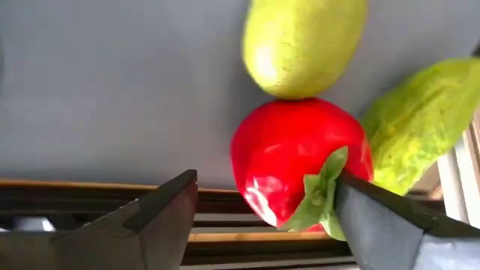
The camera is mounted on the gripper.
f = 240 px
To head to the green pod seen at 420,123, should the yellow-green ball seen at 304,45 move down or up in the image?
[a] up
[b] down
b
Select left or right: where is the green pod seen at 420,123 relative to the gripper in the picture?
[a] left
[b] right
b
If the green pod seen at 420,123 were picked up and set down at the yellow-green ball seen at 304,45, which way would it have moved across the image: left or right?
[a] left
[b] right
a
